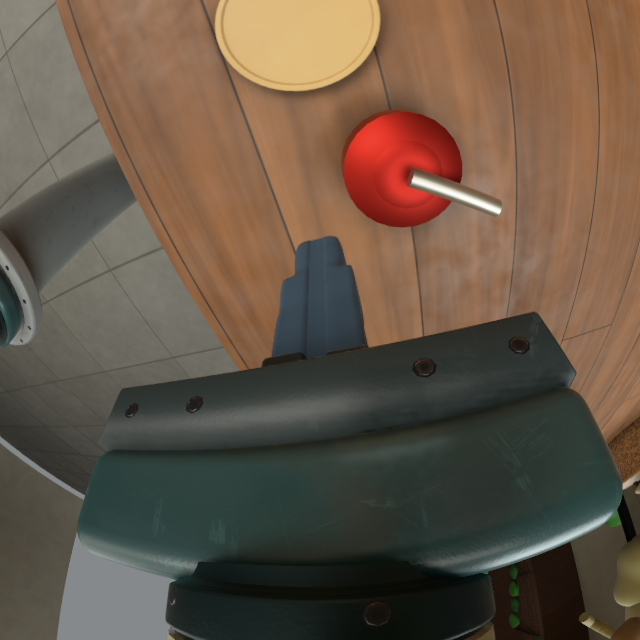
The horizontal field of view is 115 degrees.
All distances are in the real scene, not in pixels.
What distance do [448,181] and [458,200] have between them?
0.017m

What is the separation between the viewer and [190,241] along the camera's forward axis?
12.06 inches

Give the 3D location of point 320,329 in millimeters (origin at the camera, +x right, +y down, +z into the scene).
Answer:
(0, 3, 96)

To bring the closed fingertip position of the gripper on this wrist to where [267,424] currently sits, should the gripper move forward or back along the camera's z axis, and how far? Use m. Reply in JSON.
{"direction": "back", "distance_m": 0.091}

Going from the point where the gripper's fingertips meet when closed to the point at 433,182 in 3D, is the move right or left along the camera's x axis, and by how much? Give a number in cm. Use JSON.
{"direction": "right", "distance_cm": 8.4}

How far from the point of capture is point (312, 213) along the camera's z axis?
29.1cm

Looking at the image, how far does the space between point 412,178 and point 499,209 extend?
79 mm

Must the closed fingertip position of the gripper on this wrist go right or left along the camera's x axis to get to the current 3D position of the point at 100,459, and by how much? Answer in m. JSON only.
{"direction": "left", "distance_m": 0.054}

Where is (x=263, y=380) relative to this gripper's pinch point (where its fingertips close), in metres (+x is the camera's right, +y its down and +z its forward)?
(-0.013, 0.043, -0.082)

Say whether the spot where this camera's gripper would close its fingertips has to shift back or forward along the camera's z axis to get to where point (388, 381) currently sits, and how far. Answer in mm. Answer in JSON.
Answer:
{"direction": "back", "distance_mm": 90}

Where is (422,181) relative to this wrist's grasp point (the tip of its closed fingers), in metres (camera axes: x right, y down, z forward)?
(0.075, -0.073, 0.064)

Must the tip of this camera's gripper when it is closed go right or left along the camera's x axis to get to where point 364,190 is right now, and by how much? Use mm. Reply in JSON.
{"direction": "right", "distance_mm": 34}

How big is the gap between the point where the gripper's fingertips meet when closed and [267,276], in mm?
197

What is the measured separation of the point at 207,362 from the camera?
165.0 cm

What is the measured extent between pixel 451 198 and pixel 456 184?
0.039 ft

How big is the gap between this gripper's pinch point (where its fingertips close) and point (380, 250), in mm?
183

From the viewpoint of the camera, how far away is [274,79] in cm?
20.0

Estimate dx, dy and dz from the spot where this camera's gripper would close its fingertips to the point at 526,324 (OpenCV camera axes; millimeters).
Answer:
(44, 31, -91)

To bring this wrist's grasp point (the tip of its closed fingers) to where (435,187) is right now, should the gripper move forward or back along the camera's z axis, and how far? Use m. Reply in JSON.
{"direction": "forward", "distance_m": 0.066}

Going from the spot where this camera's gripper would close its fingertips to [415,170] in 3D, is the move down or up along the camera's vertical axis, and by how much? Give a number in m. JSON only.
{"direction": "up", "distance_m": 0.081}
